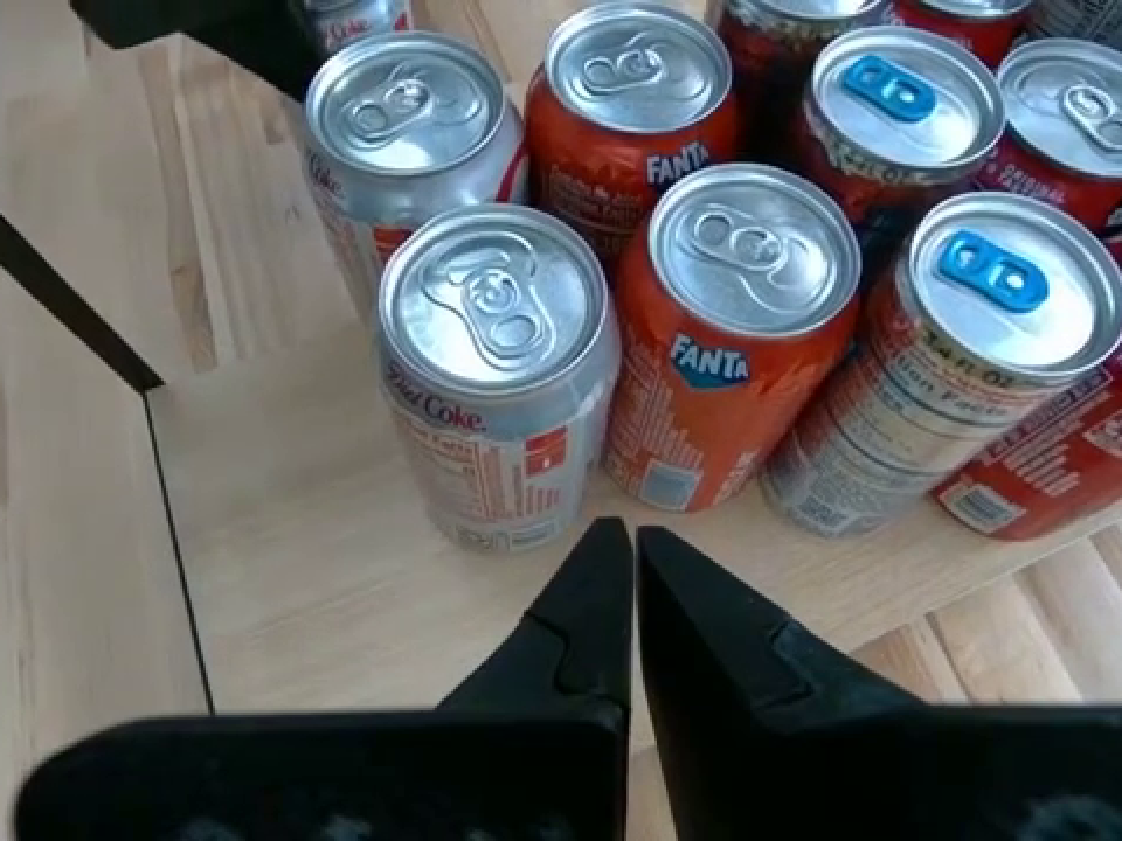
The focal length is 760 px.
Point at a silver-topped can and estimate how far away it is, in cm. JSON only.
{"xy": [996, 311], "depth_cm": 17.5}
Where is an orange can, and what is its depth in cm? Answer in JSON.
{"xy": [737, 281], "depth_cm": 18.7}
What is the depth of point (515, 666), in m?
0.06
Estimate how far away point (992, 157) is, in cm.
21.7
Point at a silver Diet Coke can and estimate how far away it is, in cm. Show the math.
Location: (499, 335)
Endpoints: (384, 377), (615, 377)
Span in pixels = 615 − 384 = 231 px
True span ≈ 5.5 cm
Distance from the camera = focal length × true span ÷ span in pixels = 760 × 5.5 ÷ 231 = 18.1 cm
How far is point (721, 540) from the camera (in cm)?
28.6
